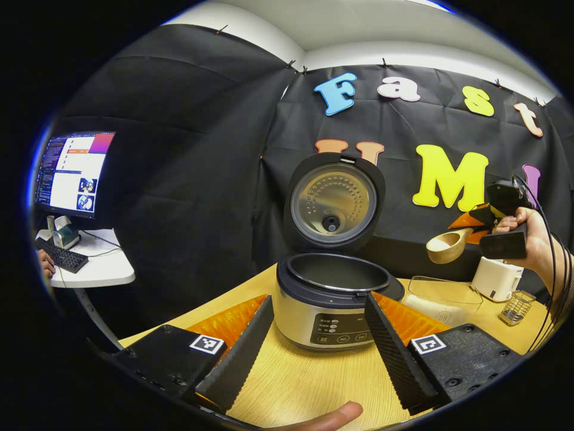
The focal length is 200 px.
distance camera to the point at (229, 215) = 0.86 m
farther one between the point at (296, 228) and the point at (295, 125) = the point at (295, 125)
farther of the point at (301, 175) and the point at (276, 214) = the point at (276, 214)
measured depth of the point at (318, 157) = 0.34 m
camera range to the point at (241, 138) = 0.85 m
the point at (276, 214) to the point at (229, 215) dist = 0.22 m
